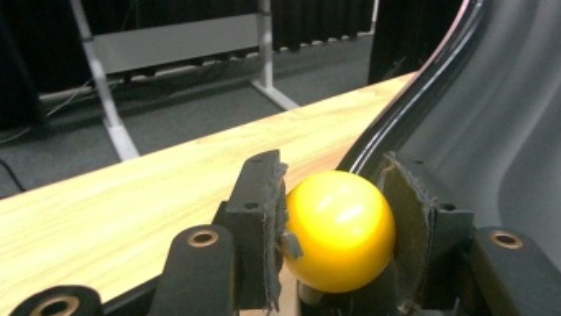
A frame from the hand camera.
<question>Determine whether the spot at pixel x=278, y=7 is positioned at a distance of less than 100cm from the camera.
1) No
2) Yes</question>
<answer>1)</answer>
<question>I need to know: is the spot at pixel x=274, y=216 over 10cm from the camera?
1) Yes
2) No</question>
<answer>2)</answer>
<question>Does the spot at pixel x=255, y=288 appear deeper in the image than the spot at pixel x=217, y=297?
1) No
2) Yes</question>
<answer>2)</answer>
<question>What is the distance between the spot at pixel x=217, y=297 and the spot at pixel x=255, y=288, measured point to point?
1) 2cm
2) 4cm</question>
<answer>1)</answer>
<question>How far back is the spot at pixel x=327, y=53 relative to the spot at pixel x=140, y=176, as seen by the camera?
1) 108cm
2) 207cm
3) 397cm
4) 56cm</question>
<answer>2)</answer>
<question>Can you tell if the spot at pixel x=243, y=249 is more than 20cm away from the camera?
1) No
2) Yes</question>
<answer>1)</answer>
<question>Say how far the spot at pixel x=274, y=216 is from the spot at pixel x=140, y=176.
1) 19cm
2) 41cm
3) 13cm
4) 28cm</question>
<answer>4)</answer>
